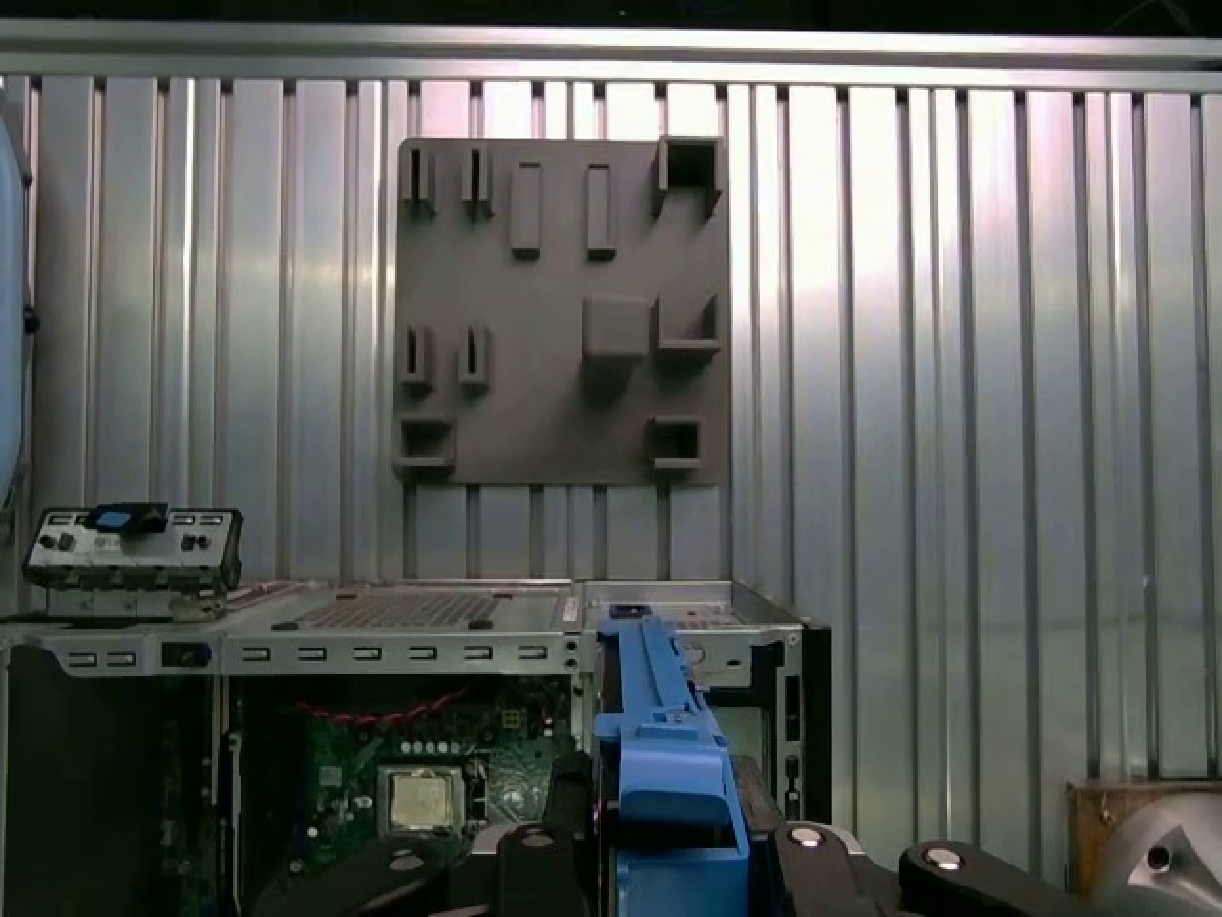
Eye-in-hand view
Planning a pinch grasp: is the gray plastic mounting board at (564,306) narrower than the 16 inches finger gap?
Yep.
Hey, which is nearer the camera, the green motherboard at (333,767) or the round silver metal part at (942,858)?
The round silver metal part.
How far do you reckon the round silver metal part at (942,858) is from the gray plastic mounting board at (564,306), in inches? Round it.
16 inches.
